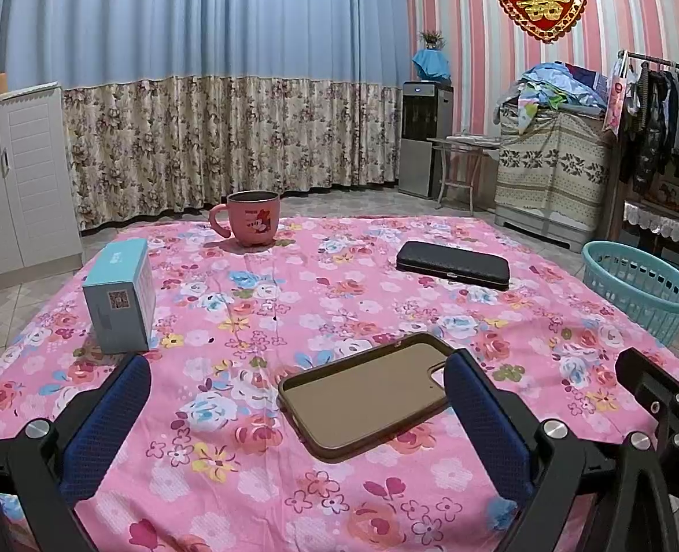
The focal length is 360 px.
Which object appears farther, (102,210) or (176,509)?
(102,210)

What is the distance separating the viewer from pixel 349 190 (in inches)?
122.40

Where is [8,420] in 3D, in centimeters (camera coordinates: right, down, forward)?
(-23.6, 11.4, 16.1)

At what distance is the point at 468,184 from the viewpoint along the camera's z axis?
8.905 feet

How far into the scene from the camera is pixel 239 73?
214.6 centimetres

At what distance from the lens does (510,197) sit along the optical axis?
2.25m

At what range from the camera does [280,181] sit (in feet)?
8.88

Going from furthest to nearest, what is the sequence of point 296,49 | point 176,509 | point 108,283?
point 296,49
point 108,283
point 176,509

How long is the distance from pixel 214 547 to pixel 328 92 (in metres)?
2.99

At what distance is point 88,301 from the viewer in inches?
9.37

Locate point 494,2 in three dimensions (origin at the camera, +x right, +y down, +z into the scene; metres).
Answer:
(1.404, -2.228, 2.132)

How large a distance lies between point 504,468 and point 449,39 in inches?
136.74

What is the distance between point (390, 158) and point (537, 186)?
1514 mm

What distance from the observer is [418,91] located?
2.77m

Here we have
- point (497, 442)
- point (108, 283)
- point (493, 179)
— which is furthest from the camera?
point (493, 179)

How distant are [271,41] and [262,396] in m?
2.67

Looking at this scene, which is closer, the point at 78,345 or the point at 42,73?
the point at 78,345

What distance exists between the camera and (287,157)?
2657 millimetres

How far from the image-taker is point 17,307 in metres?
1.05

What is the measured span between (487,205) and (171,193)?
7.973 ft

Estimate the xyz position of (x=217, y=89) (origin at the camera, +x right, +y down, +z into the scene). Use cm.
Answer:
(-79.6, -125.6, 208.0)

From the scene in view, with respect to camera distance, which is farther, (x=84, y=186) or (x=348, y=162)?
(x=348, y=162)

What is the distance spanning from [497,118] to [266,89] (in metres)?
1.69
